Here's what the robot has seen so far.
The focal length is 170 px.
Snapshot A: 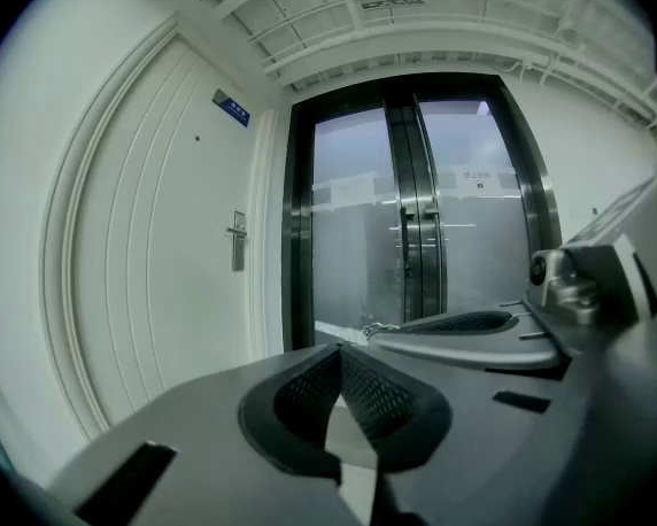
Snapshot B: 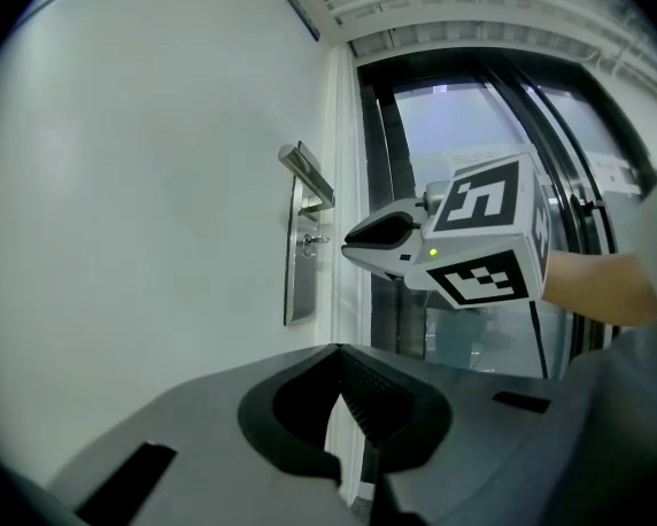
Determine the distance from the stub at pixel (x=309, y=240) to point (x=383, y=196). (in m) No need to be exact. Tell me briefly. Straight-line distance, the stub at pixel (x=309, y=240) to point (x=383, y=196): 0.44m.
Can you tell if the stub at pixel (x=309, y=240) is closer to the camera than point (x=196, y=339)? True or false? False.
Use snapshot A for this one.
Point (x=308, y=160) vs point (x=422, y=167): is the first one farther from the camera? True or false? True.
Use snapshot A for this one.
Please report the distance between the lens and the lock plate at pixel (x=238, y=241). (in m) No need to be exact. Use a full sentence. The scene depth at the lock plate at pixel (x=238, y=241) is 0.89m.
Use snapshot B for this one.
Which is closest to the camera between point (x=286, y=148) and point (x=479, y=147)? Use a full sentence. Checking point (x=286, y=148) against point (x=479, y=147), the one with less depth is point (x=286, y=148).
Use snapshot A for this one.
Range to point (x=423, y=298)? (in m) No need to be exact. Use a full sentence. Point (x=423, y=298) lies at roughly 0.92m from the camera.
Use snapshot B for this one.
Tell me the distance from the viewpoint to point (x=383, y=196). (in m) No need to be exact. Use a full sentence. Seen from the camera, point (x=383, y=196) lies at a depth of 0.60m.
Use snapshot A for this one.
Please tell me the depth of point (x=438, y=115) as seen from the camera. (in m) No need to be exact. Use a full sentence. The scene depth at point (x=438, y=115) is 0.87m.
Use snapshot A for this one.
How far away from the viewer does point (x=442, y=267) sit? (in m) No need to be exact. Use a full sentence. The scene depth at point (x=442, y=267) is 0.88m.
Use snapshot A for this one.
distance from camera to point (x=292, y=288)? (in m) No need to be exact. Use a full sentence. The range from the camera to point (x=292, y=288) is 1.20m.
